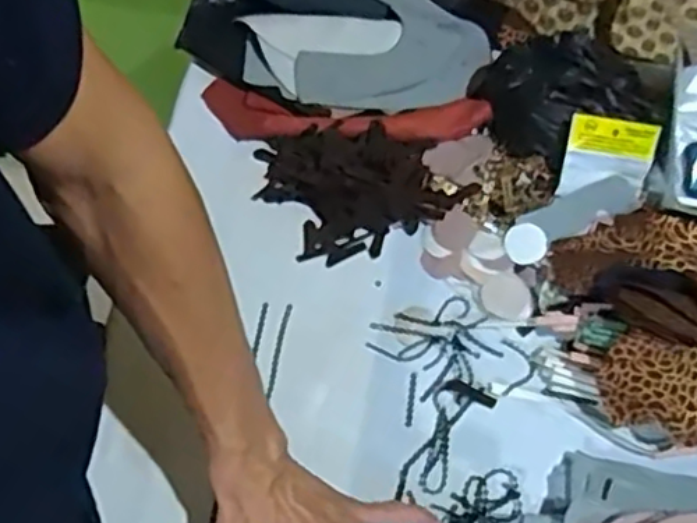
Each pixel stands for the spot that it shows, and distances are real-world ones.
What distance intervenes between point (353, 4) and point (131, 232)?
17.75 inches

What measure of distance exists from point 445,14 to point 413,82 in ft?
0.31

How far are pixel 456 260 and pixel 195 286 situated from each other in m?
0.33

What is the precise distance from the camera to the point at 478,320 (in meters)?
0.68

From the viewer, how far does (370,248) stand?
700 millimetres

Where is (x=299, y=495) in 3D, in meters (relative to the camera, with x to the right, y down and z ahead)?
(-0.034, 0.153, 0.528)

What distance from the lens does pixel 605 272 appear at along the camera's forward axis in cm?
64.0

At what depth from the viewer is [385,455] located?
0.63 m

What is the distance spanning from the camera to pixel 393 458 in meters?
0.63

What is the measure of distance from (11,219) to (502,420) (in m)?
0.44

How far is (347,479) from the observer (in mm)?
624

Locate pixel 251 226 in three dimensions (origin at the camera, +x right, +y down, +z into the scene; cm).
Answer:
(-8.9, -3.3, 71.2)

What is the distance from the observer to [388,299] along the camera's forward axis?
26.92 inches

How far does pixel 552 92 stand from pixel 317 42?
22.5 cm

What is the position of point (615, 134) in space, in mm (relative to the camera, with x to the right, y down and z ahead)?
(224, -109, 682)

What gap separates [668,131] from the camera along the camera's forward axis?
727mm

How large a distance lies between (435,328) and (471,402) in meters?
0.07

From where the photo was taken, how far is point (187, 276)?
416mm
